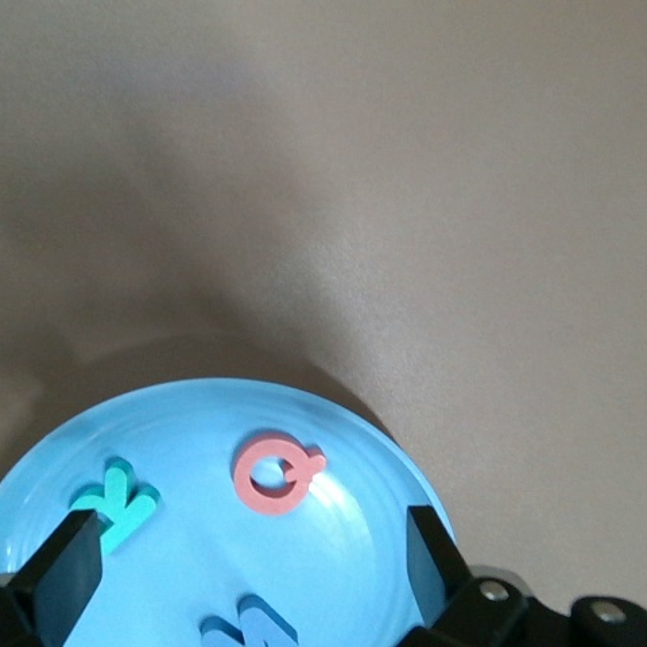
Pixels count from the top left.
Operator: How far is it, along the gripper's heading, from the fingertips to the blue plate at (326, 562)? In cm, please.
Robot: 5.5
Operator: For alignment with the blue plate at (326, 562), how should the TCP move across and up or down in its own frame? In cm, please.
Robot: right by 2.8, down by 5.0
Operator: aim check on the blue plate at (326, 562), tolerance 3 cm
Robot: no
